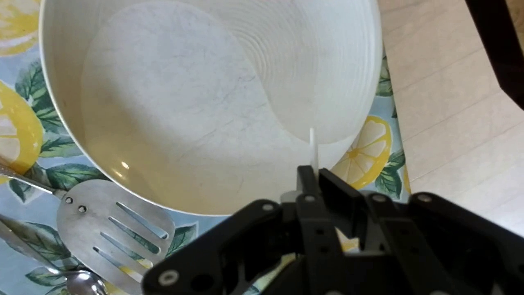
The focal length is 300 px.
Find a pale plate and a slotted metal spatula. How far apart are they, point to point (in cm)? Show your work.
Pale plate: at (184, 103), depth ~ 22.1 cm
Slotted metal spatula: at (102, 213), depth ~ 23.2 cm
Difference in the image plane ~ 10.6 cm
Depth difference = 23.2 - 22.1 = 1.1 cm
Straight-line distance = sqrt(difference in the image plane**2 + depth difference**2) = sqrt(10.6**2 + 1.1**2) = 10.7 cm
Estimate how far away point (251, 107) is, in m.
0.24
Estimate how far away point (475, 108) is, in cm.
130.5
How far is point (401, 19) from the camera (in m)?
1.07
